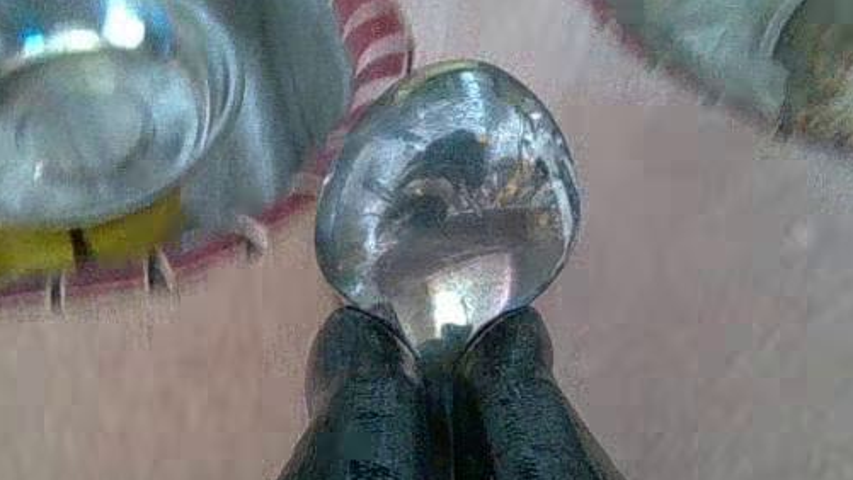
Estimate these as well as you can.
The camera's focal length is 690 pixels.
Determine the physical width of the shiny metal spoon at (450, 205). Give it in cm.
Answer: 3.9 centimetres.
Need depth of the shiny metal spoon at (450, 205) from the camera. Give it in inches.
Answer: 3.9 inches.
